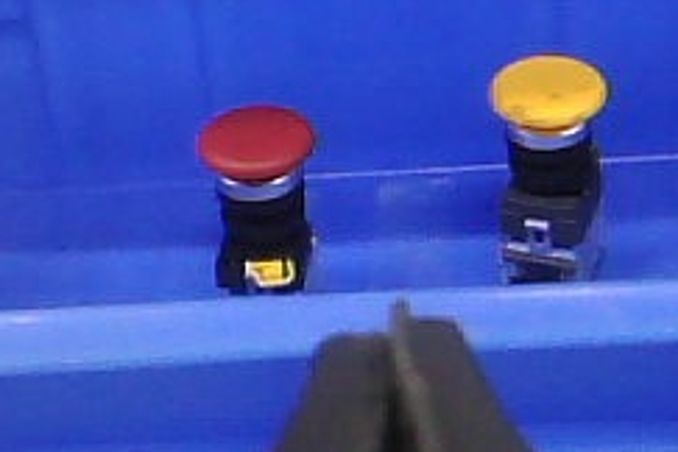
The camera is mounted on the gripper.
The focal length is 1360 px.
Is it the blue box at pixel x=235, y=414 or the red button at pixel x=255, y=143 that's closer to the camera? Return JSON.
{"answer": "blue box"}
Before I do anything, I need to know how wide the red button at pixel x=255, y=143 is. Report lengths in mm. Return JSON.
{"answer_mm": 38}
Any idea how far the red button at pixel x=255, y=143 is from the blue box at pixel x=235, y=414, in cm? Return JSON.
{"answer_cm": 22.3}
